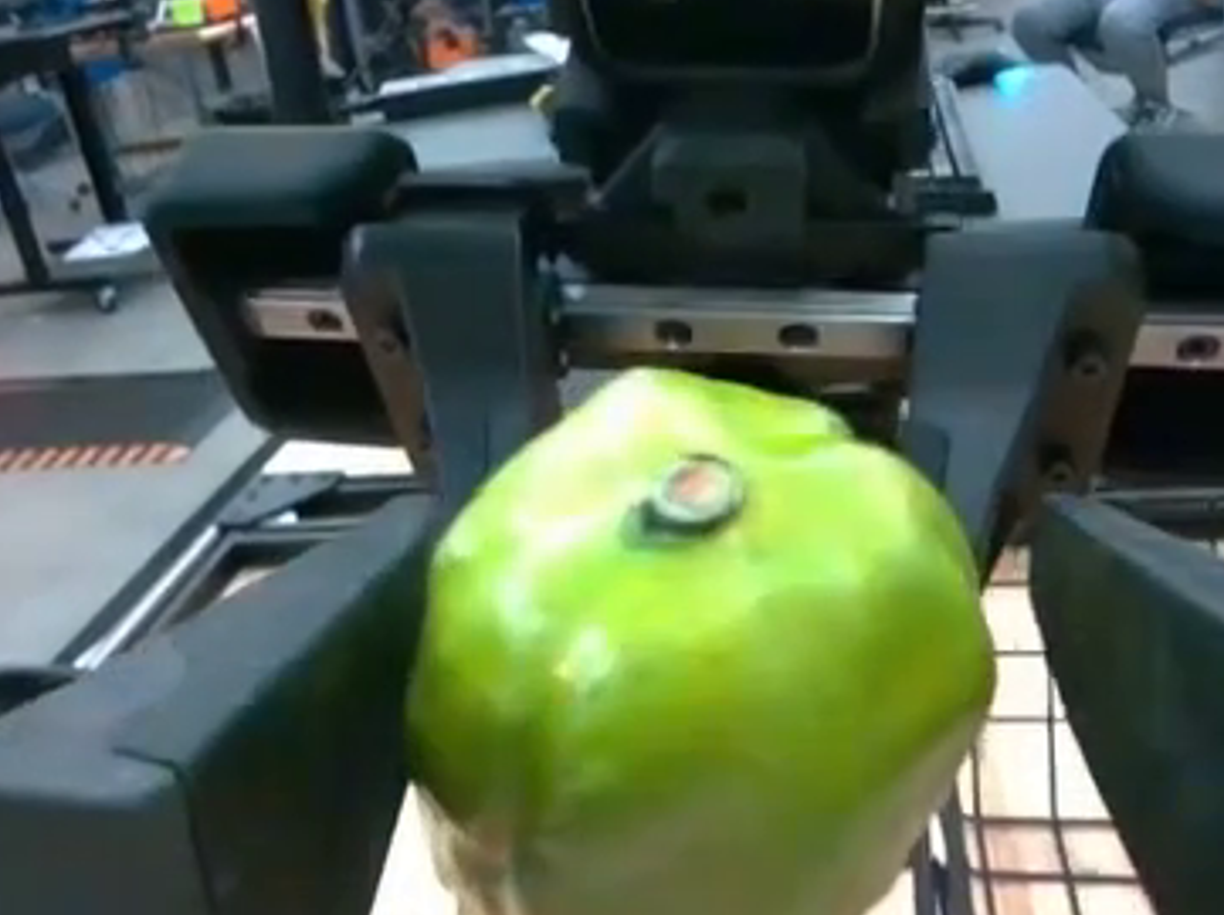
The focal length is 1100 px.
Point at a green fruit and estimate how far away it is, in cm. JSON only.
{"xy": [706, 665], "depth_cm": 6.8}
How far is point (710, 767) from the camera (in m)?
0.067
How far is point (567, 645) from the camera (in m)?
0.071
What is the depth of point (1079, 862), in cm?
39.3
